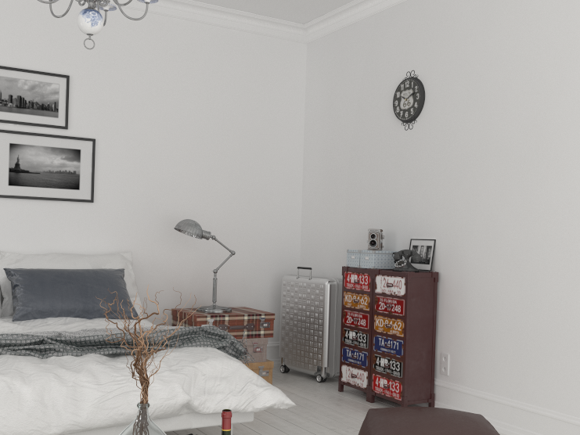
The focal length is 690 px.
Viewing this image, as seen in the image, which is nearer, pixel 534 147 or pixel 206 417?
pixel 206 417

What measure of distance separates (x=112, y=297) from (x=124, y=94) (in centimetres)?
169

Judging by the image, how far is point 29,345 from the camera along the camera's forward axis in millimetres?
3321

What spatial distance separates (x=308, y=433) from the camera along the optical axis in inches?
157

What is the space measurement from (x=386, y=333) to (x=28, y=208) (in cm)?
275

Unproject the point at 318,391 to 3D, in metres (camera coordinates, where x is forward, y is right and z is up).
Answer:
(5.12, 0.21, -1.29)

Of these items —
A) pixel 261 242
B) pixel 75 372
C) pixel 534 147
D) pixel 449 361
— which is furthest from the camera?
pixel 261 242

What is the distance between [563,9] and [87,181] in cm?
347

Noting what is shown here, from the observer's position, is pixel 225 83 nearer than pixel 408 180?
No

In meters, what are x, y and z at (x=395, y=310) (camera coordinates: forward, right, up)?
(4.63, 0.71, -0.63)

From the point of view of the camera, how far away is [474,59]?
14.8ft

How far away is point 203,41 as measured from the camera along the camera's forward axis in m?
5.80

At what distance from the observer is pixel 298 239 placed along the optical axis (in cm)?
624

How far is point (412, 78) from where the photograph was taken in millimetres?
4981

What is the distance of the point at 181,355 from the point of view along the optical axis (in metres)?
3.41

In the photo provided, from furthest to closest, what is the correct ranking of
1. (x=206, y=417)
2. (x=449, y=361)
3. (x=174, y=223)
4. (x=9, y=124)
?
(x=174, y=223) > (x=9, y=124) > (x=449, y=361) > (x=206, y=417)

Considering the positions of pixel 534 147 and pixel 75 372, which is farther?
pixel 534 147

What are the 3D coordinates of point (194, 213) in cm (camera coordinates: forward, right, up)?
(573, -79, 3)

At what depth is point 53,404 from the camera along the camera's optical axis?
9.49 ft

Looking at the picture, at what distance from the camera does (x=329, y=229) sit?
586 cm

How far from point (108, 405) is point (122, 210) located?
8.72ft

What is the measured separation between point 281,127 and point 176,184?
44.2 inches

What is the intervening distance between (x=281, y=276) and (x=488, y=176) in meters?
2.36
